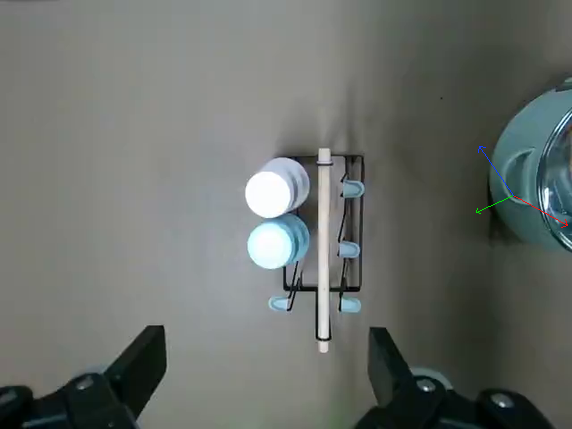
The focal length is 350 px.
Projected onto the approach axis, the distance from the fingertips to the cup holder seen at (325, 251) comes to 255 mm.
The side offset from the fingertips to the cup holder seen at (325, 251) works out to 48 mm to the right.
